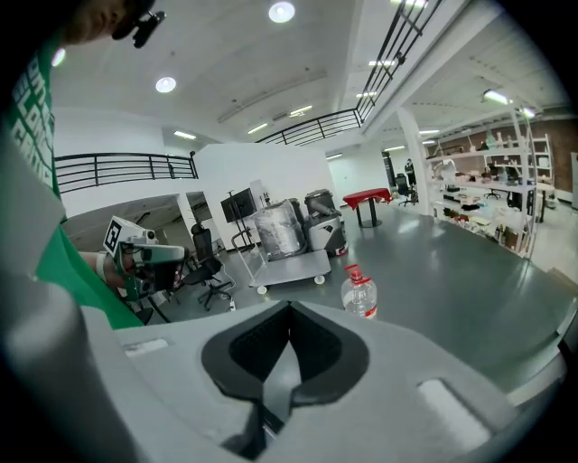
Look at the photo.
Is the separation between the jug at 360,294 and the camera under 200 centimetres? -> Yes.
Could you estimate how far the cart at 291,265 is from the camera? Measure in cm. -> 195.1 centimetres.
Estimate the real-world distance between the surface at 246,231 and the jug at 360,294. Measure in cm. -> 174.0 centimetres.
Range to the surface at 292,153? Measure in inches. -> 125.6 inches.
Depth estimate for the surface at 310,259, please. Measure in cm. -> 191.0 centimetres.
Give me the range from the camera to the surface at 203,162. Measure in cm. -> 378.8 centimetres.
